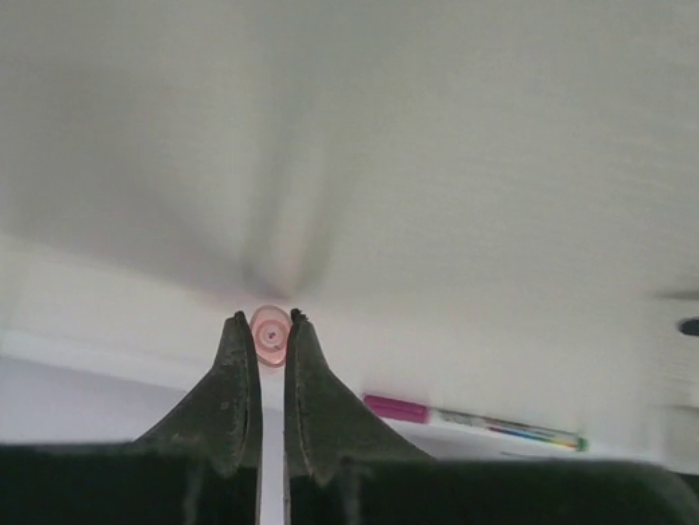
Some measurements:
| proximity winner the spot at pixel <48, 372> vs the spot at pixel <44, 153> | spot at pixel <44, 153> |
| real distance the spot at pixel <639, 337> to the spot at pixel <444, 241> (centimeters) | 6 |
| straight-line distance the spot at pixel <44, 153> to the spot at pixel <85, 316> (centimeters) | 18 |
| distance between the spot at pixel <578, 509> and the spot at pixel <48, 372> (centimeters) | 83 |
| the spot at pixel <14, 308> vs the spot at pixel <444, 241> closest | spot at pixel <444, 241> |
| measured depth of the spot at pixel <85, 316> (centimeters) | 24 |
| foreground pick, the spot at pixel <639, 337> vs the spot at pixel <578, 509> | spot at pixel <578, 509> |
